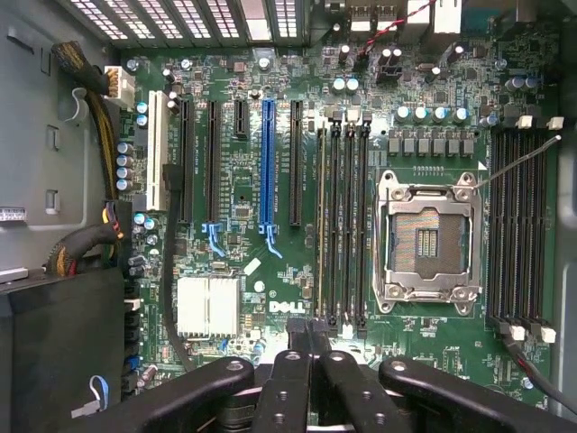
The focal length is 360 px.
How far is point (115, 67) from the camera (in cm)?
24.7
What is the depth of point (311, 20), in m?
0.250
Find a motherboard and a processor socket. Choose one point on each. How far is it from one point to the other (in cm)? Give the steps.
Motherboard: pixel (337, 203), depth ≈ 25.8 cm
Processor socket: pixel (427, 225), depth ≈ 25.6 cm
Gap across the image ≈ 6.7 cm
Depth gap = 25.8 − 25.6 = 0.2 cm
Straight-line distance = √(gap across the image² + depth gap²) = √(6.7² + 0.2²) = 6.7 cm
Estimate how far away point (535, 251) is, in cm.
25.1
